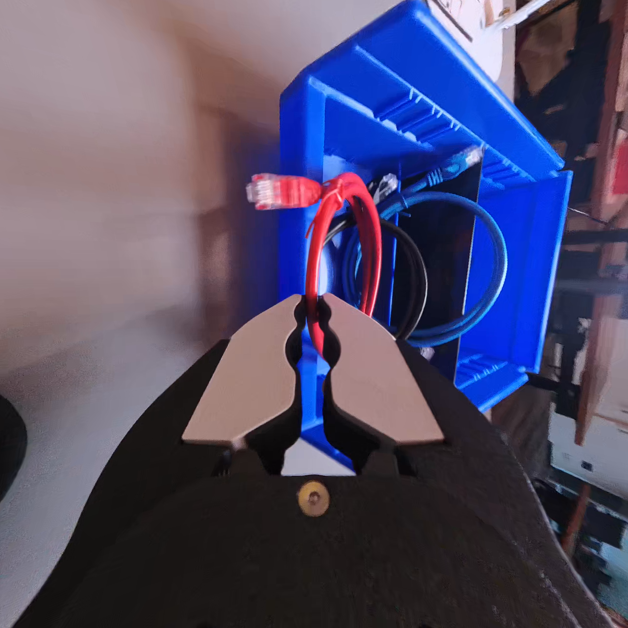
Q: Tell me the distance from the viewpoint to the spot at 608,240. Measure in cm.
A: 101.8 centimetres
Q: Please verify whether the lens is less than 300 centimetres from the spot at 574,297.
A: Yep
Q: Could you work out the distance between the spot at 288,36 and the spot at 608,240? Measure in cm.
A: 143.2 centimetres
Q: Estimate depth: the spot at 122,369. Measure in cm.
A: 15.0 centimetres
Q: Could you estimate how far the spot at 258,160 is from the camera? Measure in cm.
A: 17.8 centimetres
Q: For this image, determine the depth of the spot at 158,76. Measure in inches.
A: 5.5 inches
